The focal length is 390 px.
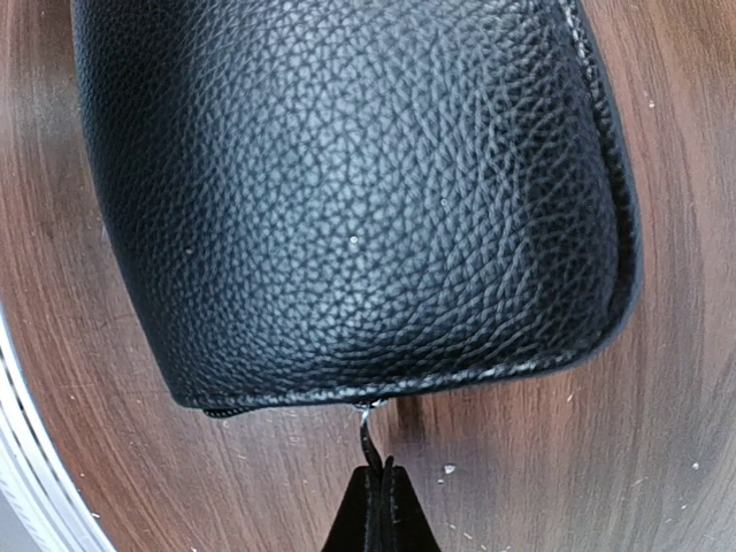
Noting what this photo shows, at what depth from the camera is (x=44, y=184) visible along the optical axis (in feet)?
0.332

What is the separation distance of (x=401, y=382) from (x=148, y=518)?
0.158m

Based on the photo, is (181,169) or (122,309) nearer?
(181,169)

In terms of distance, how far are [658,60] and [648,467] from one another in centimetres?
11.9

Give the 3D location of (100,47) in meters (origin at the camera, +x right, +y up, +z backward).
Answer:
(-0.055, 0.046, -0.056)

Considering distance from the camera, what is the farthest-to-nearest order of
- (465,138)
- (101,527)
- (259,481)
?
(101,527), (259,481), (465,138)

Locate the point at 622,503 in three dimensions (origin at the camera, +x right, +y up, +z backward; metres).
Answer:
(0.084, -0.077, -0.097)

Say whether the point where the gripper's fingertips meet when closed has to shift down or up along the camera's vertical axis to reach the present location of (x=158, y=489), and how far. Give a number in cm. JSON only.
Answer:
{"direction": "down", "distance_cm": 3.3}

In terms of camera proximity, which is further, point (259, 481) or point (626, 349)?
point (259, 481)

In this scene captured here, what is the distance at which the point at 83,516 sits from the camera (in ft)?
0.483

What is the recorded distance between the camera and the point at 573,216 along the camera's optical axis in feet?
0.173

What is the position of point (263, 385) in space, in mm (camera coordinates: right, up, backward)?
(-20, -20, -67)

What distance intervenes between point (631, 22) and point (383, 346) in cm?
9.7

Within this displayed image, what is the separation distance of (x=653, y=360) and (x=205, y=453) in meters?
0.141

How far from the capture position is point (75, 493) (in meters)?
0.142

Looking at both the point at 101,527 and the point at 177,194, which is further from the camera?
the point at 101,527

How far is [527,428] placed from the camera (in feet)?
0.312

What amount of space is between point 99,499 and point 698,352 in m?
0.252

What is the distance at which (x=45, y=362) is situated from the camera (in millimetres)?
120

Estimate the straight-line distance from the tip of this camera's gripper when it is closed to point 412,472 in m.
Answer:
0.015

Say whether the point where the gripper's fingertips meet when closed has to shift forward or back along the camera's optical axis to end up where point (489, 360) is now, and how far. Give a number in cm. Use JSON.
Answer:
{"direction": "back", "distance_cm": 3.3}

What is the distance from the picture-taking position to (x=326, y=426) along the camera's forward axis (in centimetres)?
10.3

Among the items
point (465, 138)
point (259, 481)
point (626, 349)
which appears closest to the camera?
point (465, 138)

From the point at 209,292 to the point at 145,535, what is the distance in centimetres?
16.6

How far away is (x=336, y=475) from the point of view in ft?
0.352

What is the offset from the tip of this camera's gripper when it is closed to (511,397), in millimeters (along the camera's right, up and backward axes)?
(34, 22, -2)

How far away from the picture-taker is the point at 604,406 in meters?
0.091
